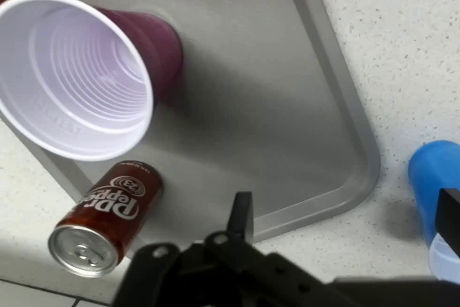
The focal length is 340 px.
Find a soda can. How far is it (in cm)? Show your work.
Pixel: (107, 211)
Opposite edges: (64, 268), (157, 172)
Span in pixels = √((157 − 64)² + (268 − 172)²) = 134 px
Actual span ≈ 11.5 cm
Distance from the camera = focal length × actual span ÷ span in pixels = 340 × 11.5 ÷ 134 = 29.2 cm
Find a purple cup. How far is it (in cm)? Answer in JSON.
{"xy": [80, 80], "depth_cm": 23.9}
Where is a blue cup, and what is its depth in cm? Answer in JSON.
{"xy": [450, 169], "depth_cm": 26.9}
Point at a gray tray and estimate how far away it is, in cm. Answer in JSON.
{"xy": [258, 117], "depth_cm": 32.0}
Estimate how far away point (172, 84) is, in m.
0.308
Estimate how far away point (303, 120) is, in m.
0.319
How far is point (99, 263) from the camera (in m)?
0.274
